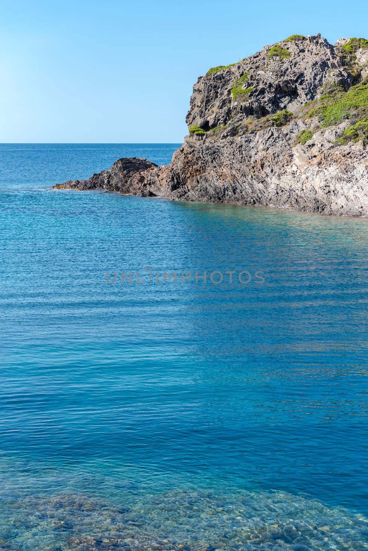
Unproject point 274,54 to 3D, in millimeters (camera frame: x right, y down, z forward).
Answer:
(13244, -32416, 78125)

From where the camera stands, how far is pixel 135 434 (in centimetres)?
1683

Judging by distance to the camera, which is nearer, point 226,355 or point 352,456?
point 352,456

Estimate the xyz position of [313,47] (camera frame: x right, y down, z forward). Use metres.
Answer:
(18.16, -32.08, 74.88)

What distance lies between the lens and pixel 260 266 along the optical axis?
39.8m

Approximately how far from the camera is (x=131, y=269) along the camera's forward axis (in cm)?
3956

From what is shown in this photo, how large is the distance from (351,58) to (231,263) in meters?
48.6

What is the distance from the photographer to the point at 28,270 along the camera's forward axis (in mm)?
38188

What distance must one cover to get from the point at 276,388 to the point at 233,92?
222ft

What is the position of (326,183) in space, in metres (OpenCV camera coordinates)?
(16.54, -10.66, 61.94)

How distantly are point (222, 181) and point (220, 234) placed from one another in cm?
2370

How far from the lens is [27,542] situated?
12211 millimetres

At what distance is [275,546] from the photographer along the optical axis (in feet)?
40.2

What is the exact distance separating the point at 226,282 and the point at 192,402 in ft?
58.1

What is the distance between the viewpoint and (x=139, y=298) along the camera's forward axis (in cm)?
3206

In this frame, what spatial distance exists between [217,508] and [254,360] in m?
9.98

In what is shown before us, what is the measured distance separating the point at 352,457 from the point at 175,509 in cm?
562

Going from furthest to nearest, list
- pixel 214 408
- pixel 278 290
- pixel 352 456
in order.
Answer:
pixel 278 290
pixel 214 408
pixel 352 456

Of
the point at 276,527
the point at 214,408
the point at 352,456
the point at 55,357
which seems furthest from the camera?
the point at 55,357

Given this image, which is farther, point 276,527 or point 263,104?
point 263,104

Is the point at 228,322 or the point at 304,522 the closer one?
the point at 304,522

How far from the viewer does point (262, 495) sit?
14094 millimetres

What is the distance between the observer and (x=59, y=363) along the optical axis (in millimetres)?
21969
